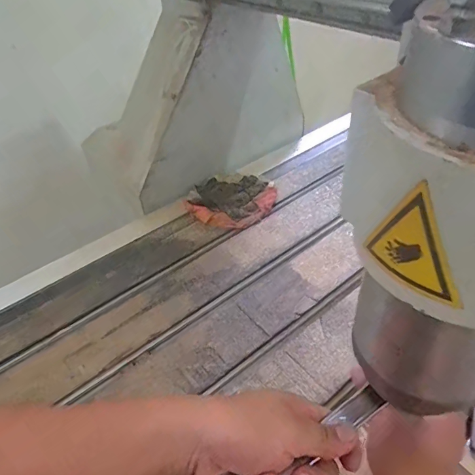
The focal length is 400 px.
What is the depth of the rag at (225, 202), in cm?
71.6
